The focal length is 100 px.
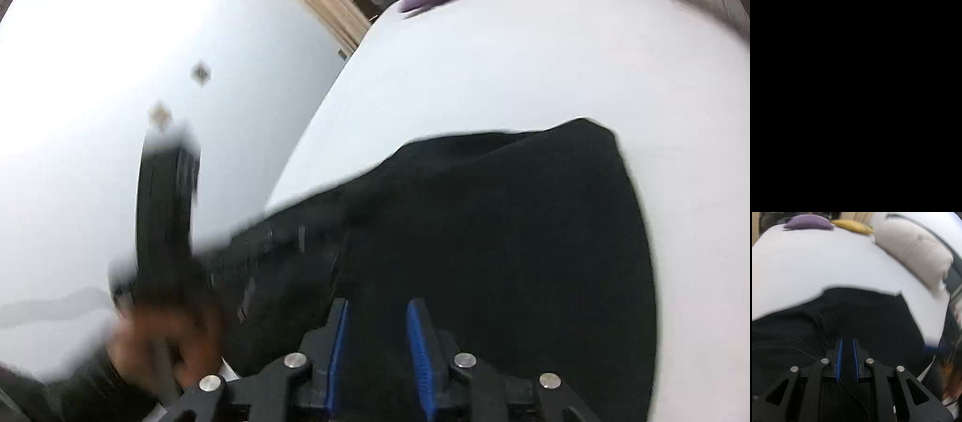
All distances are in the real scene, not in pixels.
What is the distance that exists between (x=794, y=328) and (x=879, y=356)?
0.518ft

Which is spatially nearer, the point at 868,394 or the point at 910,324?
the point at 868,394

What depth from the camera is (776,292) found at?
0.155 meters

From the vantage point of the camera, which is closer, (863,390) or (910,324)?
(863,390)

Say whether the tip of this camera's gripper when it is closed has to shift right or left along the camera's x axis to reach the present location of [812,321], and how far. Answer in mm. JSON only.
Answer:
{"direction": "left", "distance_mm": 64}

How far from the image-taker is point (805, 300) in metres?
0.174

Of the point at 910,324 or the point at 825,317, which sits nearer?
the point at 825,317

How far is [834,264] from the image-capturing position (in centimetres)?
27.0

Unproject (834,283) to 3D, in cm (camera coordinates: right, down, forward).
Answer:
(-5.3, -8.2, 22.8)

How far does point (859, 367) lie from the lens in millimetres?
69

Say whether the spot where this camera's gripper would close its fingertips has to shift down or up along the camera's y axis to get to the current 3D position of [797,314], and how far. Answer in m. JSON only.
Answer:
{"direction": "up", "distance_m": 0.039}

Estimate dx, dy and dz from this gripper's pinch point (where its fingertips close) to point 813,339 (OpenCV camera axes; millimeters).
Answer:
(-57, 2, 13)

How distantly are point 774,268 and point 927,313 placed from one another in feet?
1.805

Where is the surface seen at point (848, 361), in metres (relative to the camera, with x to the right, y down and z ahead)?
(-0.013, 0.071, 0.147)

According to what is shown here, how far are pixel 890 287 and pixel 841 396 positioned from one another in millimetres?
318

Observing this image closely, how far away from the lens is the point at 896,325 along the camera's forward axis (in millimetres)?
223

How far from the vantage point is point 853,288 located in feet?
0.773

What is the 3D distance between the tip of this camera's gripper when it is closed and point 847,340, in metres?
0.034

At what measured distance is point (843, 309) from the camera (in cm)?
19.1

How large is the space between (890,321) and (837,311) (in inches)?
4.82

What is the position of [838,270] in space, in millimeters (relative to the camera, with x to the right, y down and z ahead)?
(-51, -133, 259)

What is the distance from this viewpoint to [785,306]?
150 millimetres

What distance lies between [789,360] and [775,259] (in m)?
0.310

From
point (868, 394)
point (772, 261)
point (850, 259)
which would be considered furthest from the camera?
point (850, 259)

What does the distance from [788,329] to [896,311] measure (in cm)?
24.7

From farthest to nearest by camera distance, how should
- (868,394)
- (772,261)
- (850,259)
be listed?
(850,259) > (772,261) > (868,394)

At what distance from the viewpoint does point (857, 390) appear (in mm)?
127
